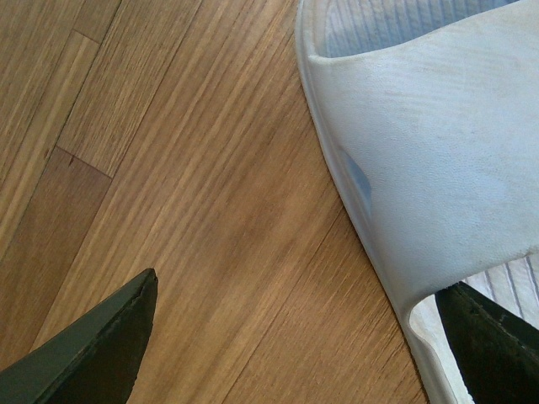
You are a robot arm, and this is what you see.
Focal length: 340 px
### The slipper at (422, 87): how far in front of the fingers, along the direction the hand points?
about 1.1 in

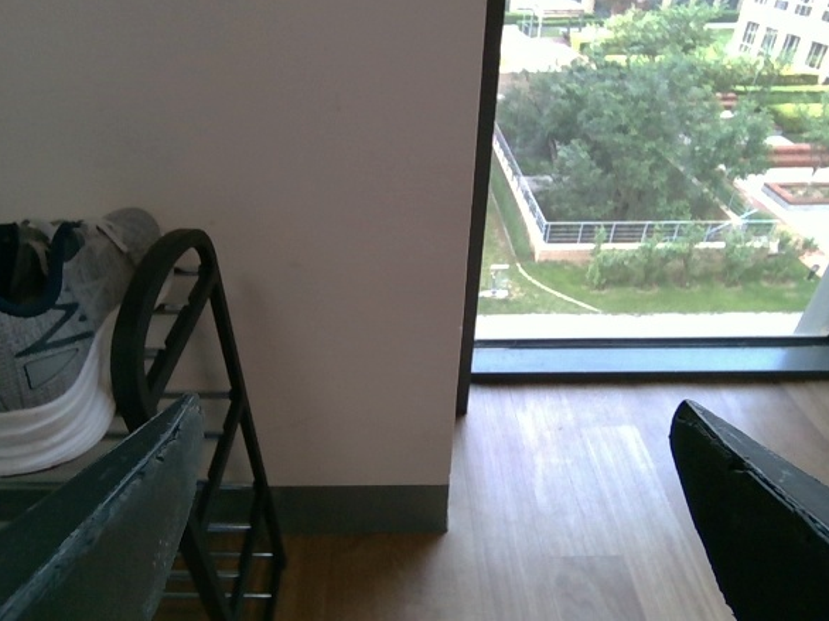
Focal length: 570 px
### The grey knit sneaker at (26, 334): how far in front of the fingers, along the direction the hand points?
about 7.6 in

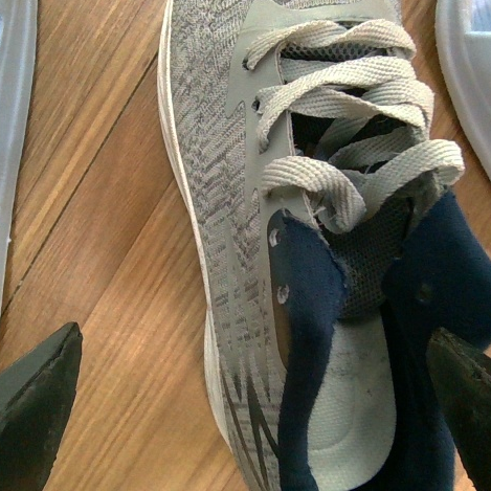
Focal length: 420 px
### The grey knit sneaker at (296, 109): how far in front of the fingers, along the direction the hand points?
about 1.5 in

